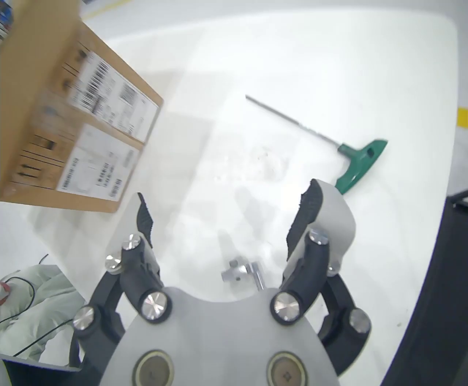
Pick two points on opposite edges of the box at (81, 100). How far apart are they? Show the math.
Actual size ≈ 25.3 cm
Opposite edges: (81, 21), (81, 209)
Apparent size = 209 - 21 = 188 px
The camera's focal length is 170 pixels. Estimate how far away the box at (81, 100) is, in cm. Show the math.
Depth = focal length × actual size / apparent size = 170 × 25.3 / 188 = 22.9 cm
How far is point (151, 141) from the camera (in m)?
0.323
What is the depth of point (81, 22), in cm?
18.9
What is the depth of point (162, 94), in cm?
34.1
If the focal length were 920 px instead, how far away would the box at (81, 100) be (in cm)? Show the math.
Depth = focal length × actual size / apparent size = 920 × 25.3 / 188 = 123.8 cm
